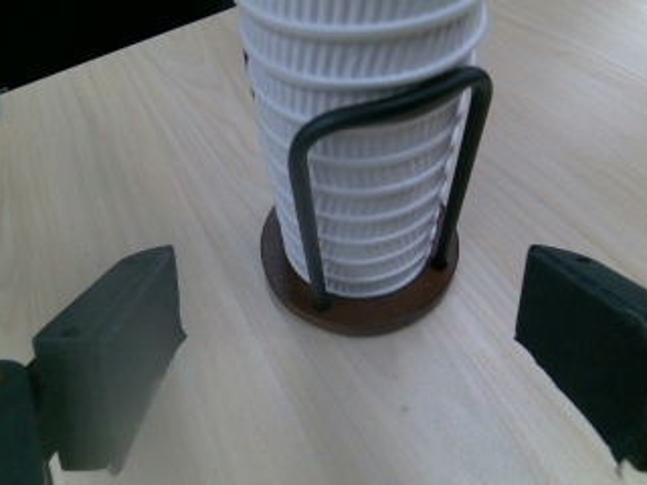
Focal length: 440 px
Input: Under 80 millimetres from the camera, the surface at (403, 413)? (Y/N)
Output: N
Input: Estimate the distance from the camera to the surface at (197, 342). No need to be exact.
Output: 224 millimetres
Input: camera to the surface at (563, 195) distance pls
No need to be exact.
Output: 262 millimetres
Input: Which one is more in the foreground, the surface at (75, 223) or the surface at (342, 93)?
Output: the surface at (342, 93)
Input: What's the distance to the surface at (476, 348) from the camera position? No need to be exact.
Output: 213 millimetres
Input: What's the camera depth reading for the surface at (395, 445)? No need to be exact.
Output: 190 millimetres
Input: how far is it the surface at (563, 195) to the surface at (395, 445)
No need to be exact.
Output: 175 millimetres
